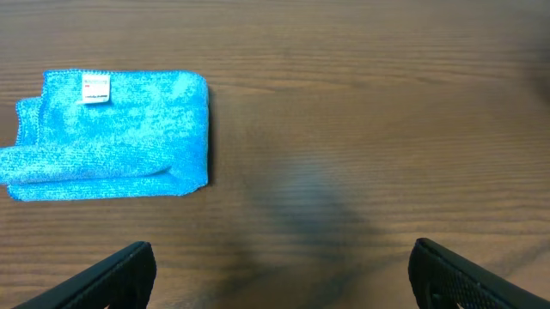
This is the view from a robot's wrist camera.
For the fingertips to be even with the small white label, the arm must advance 17.9 centimetres.
Aiming the tool tip at the small white label without moving forward requires 16.1 centimetres to the left and 2.1 centimetres up.
To reach the blue cloth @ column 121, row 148, the hand has to go left.
Depth-wise, along the approach, the blue cloth lies in front of the fingers by 12.1 centimetres.
